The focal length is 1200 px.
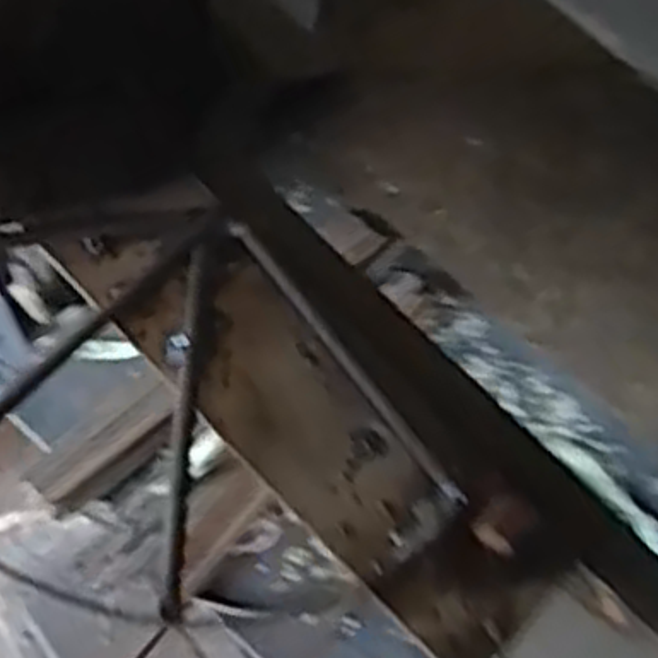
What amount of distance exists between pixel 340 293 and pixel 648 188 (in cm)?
121.5

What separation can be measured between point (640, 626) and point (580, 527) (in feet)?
0.111

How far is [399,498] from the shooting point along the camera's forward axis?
0.340 meters

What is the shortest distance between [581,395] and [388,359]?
635 millimetres

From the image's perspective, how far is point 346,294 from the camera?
1.198 ft

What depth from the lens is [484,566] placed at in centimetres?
33.8

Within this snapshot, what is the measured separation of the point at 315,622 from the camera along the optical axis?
2.893 ft

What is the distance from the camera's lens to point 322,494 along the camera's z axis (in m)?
0.338

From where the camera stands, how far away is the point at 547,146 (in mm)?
1502

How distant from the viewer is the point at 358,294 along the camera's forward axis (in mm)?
368

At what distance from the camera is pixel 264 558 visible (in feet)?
2.941

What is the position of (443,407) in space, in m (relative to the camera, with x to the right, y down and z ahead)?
(0.033, 0.022, 0.355)

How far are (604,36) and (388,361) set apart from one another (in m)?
0.299

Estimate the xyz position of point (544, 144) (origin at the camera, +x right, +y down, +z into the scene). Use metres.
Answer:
(0.268, -0.231, 1.501)

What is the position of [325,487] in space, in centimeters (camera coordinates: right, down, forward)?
(-0.1, 4.4, 33.9)

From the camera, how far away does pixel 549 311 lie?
4.603ft
